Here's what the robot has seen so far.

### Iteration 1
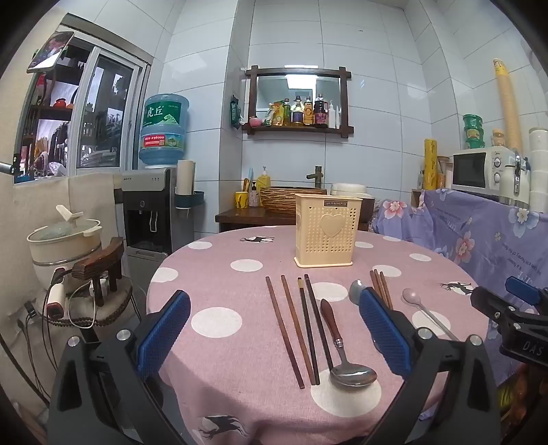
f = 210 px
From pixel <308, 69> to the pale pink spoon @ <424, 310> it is 158.1 centimeters.

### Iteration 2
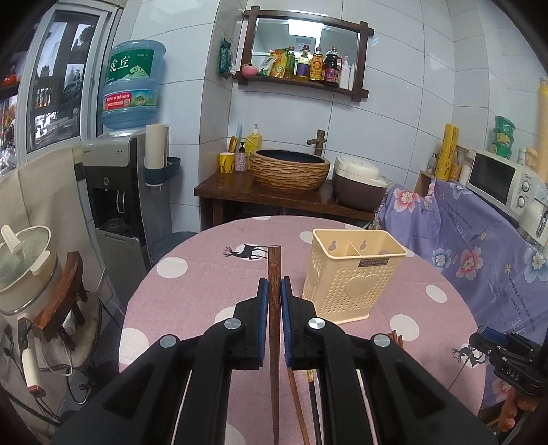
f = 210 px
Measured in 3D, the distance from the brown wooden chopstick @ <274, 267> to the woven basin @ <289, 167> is 73.2 centimeters.
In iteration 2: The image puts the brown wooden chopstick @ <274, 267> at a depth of 12.8 centimeters.

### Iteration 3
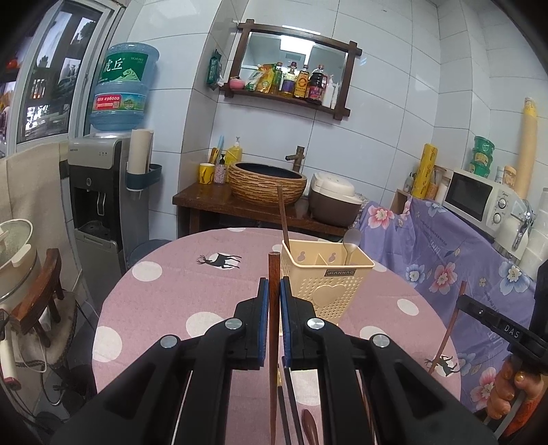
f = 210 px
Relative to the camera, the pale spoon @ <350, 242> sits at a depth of 34.4 centimeters.
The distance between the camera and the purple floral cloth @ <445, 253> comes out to 74.4 centimeters.
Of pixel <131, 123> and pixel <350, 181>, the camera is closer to pixel <131, 123>.

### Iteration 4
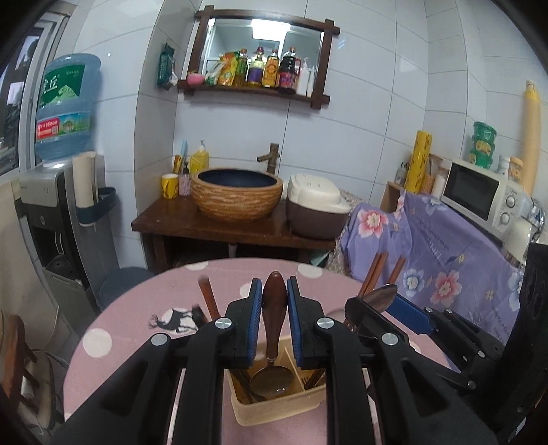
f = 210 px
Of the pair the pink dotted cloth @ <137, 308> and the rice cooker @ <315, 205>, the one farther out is the rice cooker.
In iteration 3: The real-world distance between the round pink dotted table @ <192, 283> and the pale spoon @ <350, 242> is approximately 31.6 centimeters.
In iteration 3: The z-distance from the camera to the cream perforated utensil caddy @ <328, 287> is 29.4 centimeters.
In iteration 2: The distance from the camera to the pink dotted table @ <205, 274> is 40.7 centimeters.
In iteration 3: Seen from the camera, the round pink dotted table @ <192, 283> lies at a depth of 39.7 centimeters.
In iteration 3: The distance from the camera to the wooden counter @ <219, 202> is 86.3 centimeters.
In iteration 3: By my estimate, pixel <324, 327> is 7.5 centimeters from the camera.
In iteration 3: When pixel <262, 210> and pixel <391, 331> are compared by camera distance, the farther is pixel <262, 210>.
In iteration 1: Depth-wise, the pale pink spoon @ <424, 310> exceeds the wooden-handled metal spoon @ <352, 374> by 11.1 centimeters.
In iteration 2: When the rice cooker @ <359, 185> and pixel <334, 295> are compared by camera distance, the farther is the rice cooker @ <359, 185>.
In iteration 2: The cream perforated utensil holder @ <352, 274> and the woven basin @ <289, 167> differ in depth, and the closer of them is the cream perforated utensil holder.
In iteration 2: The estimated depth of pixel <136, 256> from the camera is 76.7 centimeters.
